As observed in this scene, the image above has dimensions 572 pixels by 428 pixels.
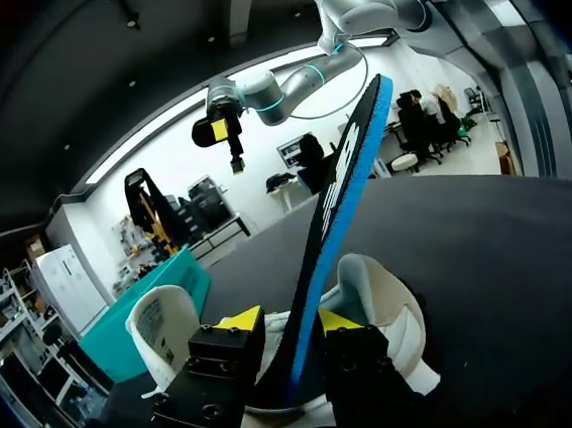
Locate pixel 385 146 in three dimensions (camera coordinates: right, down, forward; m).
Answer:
(1.797, -1.248, 3.437)

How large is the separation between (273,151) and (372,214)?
9.287 ft

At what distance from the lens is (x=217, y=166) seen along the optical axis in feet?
9.672

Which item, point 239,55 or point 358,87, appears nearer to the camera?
point 239,55

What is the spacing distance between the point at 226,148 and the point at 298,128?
114.0 centimetres

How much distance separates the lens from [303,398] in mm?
143

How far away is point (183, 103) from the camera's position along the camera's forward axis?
8.166 feet

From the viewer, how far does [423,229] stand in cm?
29.1

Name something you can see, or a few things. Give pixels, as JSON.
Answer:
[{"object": "shoe", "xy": [385, 301]}, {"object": "insole", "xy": [341, 191]}]

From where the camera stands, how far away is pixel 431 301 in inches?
6.68

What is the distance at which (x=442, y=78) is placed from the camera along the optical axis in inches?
127.15

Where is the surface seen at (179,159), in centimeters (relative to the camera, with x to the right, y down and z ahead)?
(-159.2, -83.1, 283.6)

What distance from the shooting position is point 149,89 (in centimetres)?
229.8

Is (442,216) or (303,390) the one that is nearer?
(303,390)

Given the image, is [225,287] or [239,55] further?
[239,55]

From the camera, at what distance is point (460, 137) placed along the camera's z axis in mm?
2657

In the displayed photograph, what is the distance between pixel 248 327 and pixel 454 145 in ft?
14.130

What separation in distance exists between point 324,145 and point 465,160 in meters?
2.206
